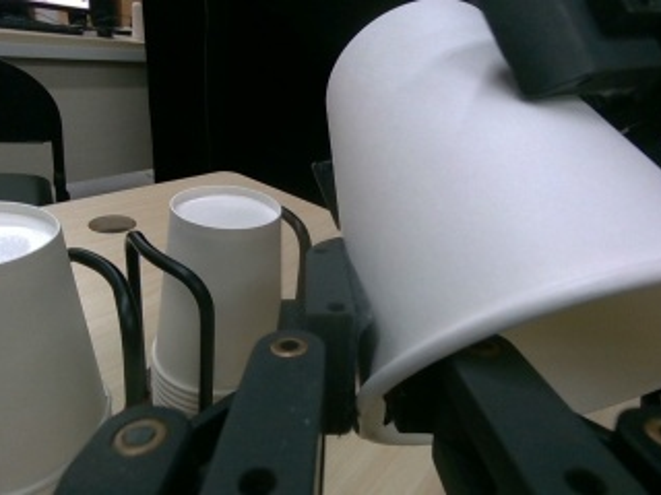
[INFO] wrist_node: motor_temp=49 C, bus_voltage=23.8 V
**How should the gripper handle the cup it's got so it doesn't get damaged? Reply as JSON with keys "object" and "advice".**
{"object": "white paper cup", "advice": "Use a light grip force, since thin walls can dent or crush easily."}

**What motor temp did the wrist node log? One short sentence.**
The wrist node logged a motor temp of 49 C.

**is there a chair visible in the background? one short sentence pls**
Yes, there's a dark chair at the left edge.

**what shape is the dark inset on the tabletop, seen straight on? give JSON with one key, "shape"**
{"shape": "round"}

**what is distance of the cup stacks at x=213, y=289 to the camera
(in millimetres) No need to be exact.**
Approximately 207 mm.

